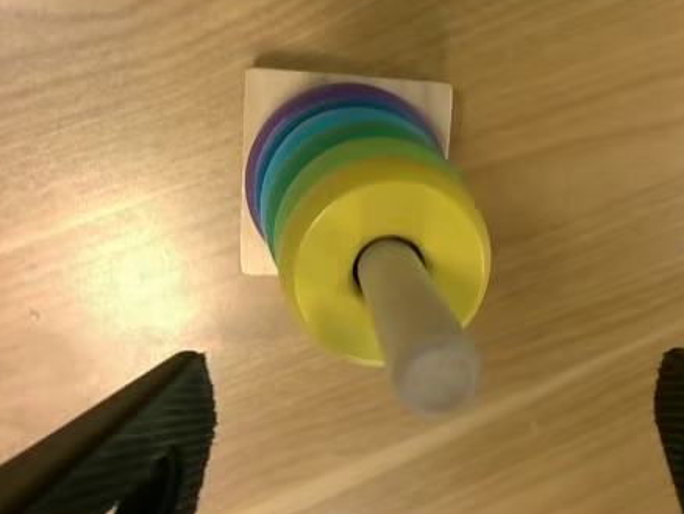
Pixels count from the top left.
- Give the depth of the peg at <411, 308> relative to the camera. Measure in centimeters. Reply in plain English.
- The peg at <411, 308> is at a depth of 11.0 centimeters.
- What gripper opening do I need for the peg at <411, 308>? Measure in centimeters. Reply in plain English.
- The estimated width of the peg at <411, 308> is 1.4 centimeters.
